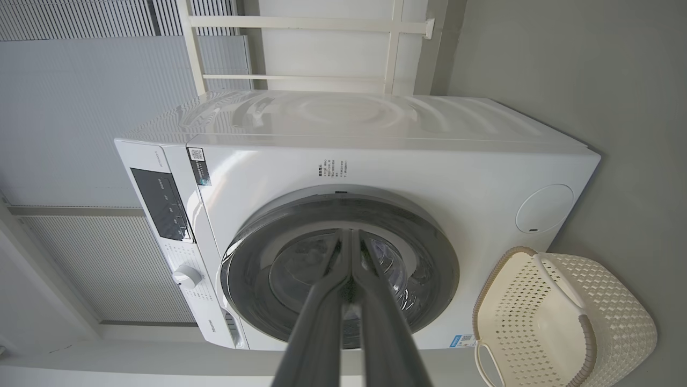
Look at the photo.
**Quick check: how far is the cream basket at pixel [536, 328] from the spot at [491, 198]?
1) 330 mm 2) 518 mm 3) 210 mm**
1

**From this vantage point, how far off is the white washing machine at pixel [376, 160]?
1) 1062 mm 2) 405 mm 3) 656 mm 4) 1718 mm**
2

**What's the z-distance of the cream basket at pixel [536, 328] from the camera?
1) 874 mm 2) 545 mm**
2

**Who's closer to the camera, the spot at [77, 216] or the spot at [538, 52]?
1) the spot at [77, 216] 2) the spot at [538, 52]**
2

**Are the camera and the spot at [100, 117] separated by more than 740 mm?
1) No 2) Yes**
2

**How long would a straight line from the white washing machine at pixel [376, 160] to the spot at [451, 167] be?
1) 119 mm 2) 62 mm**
1

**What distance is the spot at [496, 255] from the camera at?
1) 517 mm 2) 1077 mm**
1

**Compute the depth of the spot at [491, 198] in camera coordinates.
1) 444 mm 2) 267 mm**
1

